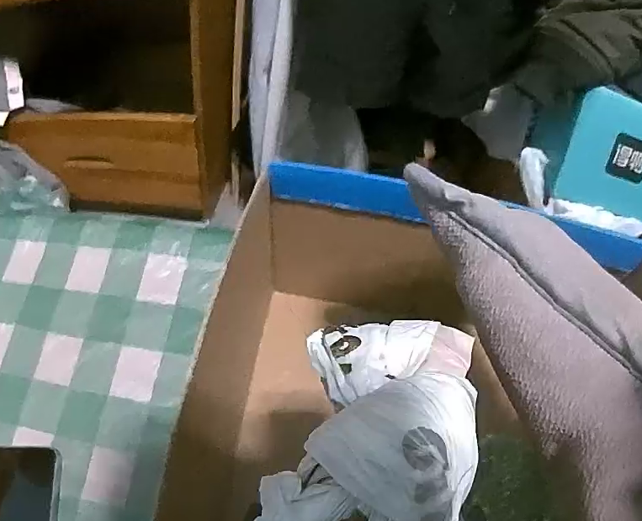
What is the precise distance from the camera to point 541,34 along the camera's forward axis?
1.617 feet

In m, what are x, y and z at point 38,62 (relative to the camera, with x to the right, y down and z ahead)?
(-0.501, -0.384, 0.783)

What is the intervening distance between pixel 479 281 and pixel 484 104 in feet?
1.586

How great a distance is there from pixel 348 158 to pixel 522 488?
2.191 feet

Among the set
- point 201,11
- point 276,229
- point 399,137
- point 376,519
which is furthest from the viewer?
point 399,137

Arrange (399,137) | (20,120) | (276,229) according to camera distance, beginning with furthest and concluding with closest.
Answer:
(399,137)
(20,120)
(276,229)

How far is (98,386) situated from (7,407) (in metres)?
0.070

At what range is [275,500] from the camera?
0.326 ft

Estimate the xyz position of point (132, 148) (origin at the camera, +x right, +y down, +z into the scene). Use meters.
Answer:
(-0.292, -0.187, 0.764)

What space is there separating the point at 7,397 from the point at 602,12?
0.617m

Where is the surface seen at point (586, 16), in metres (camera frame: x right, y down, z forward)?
(0.260, -0.272, 0.445)

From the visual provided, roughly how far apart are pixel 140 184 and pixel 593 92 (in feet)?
2.187

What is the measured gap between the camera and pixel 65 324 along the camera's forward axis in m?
0.328

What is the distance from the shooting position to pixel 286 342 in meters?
0.324

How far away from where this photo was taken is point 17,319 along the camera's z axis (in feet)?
1.074

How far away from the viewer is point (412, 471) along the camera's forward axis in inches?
3.71

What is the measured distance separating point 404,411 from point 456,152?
80.2cm

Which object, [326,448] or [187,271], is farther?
[187,271]

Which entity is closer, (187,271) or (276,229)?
(276,229)

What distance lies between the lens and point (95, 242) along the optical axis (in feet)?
1.198

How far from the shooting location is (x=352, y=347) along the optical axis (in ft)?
0.435

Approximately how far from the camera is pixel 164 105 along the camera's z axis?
805 mm

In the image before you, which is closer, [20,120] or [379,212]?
[379,212]
